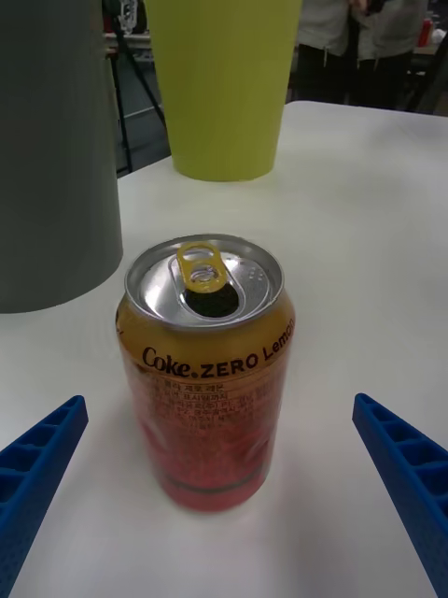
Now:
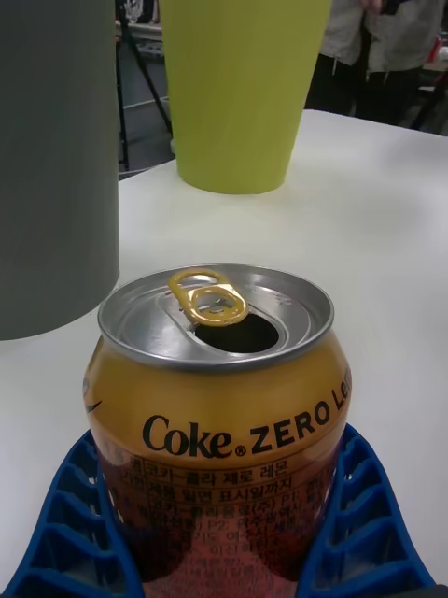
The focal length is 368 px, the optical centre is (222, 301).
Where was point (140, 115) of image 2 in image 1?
[141, 123]
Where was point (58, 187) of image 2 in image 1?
[63, 174]
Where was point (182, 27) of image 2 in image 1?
[165, 32]
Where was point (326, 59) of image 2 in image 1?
[316, 51]
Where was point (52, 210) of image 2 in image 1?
[60, 194]
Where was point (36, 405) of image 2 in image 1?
[56, 359]
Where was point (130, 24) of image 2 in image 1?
[125, 36]
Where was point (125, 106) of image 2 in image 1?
[126, 116]
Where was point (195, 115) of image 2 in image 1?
[184, 111]
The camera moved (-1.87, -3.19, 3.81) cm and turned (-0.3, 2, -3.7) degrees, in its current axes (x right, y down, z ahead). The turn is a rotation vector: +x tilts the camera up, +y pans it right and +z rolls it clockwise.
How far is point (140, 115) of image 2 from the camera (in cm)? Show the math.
Same point in image 1: (141, 123)
Lens distortion: small
Corrected for the turn = (141, 123) rotated by (0.3, -2, 3.7) degrees = (139, 114)
Parallax in x = 139 - 140 = -1 px, too small to triangulate
Depth ≈ 343.2 cm
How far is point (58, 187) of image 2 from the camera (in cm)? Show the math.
Same point in image 1: (63, 174)
Lens distortion: small
Corrected for the turn = (63, 174) rotated by (0.3, -2, 3.7) degrees = (56, 159)
Parallax in y = 159 - 187 = -28 px
Pixels from centre = 159 - 301 = -142 px
Depth = (focal length * move down - pixels from centre * move ahead) / parallax = (368 * (-3.19) - (-142) * 3.81) / (-28) = (-1173.92 - (-541.02)) / (-28) = -632.9 / (-28) = 22.6 cm
